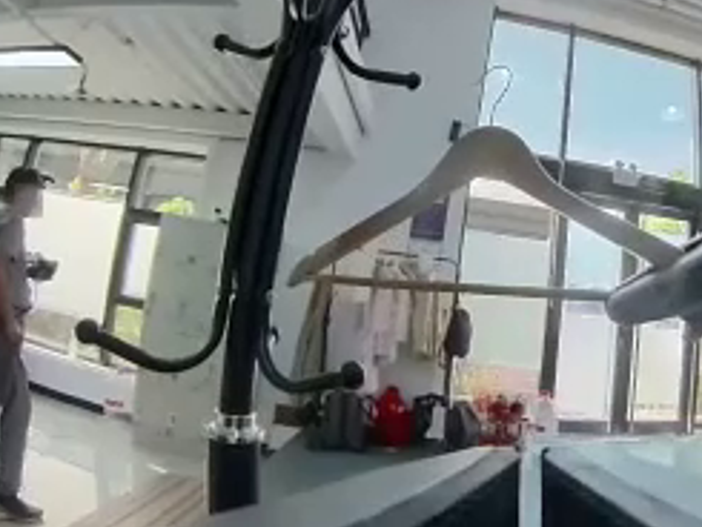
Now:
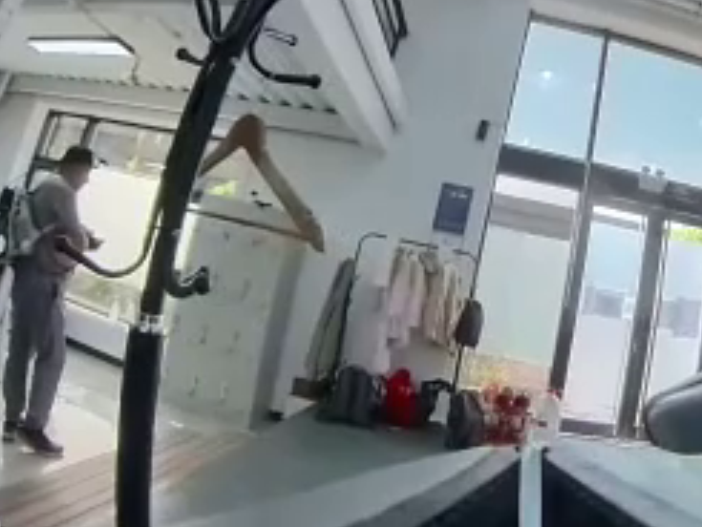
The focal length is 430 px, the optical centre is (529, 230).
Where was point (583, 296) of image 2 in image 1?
[566, 296]
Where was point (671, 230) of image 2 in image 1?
[647, 223]
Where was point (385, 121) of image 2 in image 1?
[353, 125]
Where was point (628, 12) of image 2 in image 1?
[593, 7]
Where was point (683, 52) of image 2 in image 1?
[647, 46]
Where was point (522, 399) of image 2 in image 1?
[517, 406]
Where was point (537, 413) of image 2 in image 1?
[533, 418]
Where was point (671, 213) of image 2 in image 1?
[646, 206]
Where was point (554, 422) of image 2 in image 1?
[551, 425]
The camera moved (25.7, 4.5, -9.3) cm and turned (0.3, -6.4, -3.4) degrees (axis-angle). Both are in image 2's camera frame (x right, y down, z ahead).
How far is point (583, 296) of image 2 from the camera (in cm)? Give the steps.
In image 1: (566, 296)
Lens distortion: small
Without the rotation = (566, 296) rotated by (-0.3, 6.4, 3.4) degrees = (611, 303)
Parallax in x = 611 - 583 = 28 px
Pixels from centre = 611 - 529 = 82 px
Depth = (focal length * move right - pixels from centre * move ahead) / parallax = (430 * 25.7 - 82 * (-9.3)) / 28 = (11051 - (-762.6)) / 28 = 11813.6 / 28 = 421.9 cm
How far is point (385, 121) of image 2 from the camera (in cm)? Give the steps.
In image 1: (353, 125)
Lens distortion: too large to triangulate
Depth by eye: about 375.2 cm
